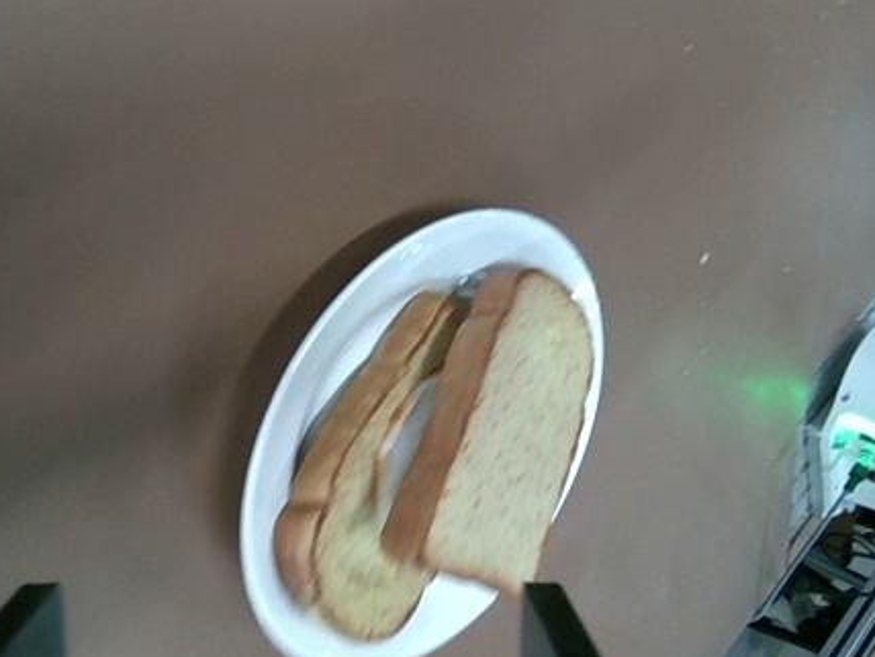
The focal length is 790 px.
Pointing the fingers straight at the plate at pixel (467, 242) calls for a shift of 63 mm right and 72 mm up.
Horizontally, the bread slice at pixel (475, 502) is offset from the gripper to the right.
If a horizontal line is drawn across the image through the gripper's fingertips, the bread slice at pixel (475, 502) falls above it.
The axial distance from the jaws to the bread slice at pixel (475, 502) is 160 mm.
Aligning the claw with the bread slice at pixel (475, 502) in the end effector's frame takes 64 mm right and 34 mm down.
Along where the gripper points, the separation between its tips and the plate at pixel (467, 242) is 183 mm.
